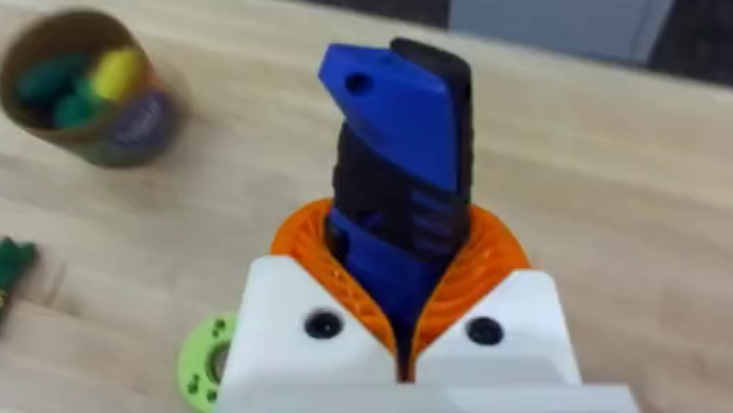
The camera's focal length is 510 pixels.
Query: How far is the bucket from where the picture was taken?
Result: 51.2 cm
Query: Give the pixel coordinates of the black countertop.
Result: not in frame
Query: What's the distance from my viewpoint to the point at (708, 56)?
Result: 156.1 cm
